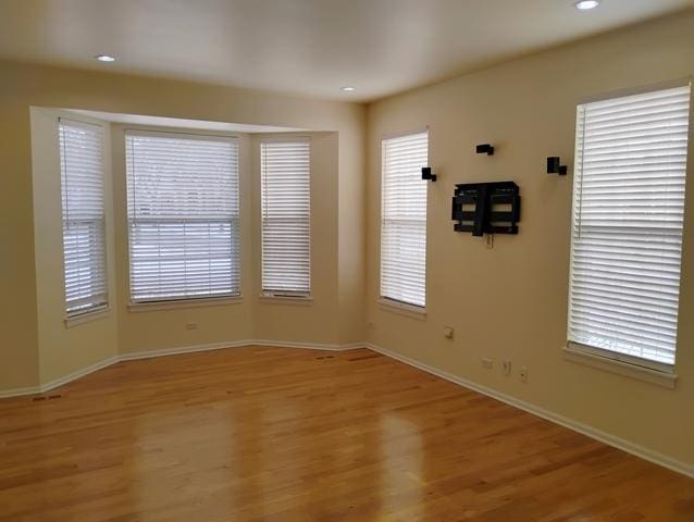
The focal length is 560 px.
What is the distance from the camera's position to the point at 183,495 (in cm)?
304

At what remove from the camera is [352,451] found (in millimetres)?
3594

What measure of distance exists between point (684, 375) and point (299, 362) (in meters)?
3.44

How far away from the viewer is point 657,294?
341 cm

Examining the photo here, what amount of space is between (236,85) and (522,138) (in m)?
2.68

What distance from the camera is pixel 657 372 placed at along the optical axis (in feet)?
11.2

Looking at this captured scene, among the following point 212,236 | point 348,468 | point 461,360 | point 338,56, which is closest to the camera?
point 348,468

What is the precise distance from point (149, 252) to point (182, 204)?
0.60m

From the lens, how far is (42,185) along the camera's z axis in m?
4.69

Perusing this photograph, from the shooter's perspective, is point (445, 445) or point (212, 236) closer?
point (445, 445)

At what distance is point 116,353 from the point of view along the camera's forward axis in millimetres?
5703

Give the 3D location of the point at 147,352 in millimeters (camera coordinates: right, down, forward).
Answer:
(-2091, 963, 5871)

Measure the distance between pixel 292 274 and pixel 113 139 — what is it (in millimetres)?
2282

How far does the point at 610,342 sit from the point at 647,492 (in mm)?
965

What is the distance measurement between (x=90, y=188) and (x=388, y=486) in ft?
12.9

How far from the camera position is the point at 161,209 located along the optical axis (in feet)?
19.1

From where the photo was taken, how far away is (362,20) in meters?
3.43

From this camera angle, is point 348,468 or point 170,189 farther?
point 170,189

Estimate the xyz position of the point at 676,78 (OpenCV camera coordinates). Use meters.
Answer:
(1.92, -1.06, 3.27)

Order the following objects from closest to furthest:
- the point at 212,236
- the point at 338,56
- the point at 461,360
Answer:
the point at 338,56
the point at 461,360
the point at 212,236

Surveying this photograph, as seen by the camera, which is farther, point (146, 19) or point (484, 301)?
point (484, 301)

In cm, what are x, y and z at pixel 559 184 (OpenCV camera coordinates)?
(151, -55, 399)

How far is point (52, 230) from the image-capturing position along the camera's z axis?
15.8ft
